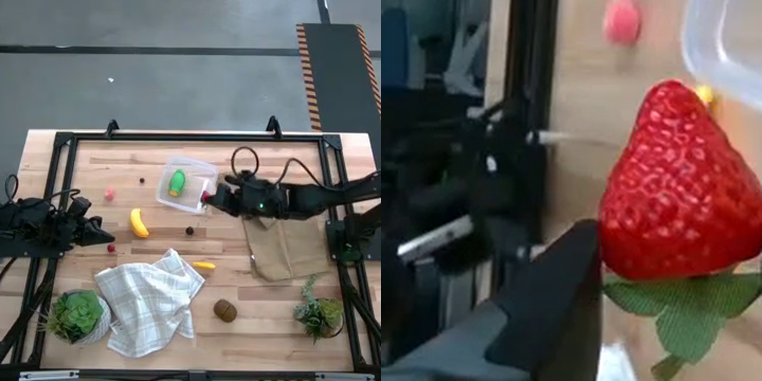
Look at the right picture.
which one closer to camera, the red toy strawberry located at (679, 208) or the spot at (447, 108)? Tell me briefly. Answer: It looks like the red toy strawberry located at (679, 208) is nearer.
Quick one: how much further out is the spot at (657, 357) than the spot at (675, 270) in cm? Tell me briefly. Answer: Roughly 32.4 cm farther from the camera.
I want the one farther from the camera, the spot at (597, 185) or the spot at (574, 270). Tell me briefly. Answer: The more distant is the spot at (597, 185).
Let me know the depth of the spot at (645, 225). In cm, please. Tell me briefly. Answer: Roughly 10.1 cm from the viewpoint.
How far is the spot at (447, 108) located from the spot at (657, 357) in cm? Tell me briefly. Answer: Looks like 69.2 cm.
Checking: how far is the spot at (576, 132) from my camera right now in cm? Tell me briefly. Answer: Maybe 53.1 cm.
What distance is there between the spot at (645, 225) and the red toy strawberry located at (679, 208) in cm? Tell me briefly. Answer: Close to 0.6 cm.
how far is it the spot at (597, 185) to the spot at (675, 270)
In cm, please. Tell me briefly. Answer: Somewhere around 40.0 cm.
